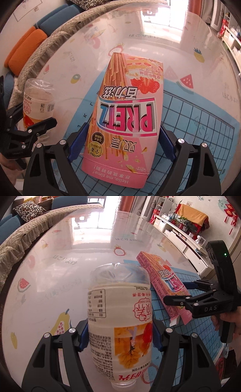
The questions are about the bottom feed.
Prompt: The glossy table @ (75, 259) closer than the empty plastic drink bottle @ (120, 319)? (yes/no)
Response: no

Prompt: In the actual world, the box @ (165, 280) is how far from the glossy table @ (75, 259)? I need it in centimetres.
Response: My estimate is 20.6 cm.

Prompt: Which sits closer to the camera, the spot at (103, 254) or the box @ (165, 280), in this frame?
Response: The box @ (165, 280), it seems.

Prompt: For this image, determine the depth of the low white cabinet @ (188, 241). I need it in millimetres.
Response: Close to 1189 mm.

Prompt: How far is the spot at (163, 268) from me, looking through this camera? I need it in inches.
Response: The spot at (163, 268) sits about 7.3 in away.

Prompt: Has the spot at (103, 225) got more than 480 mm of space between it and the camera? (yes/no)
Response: no

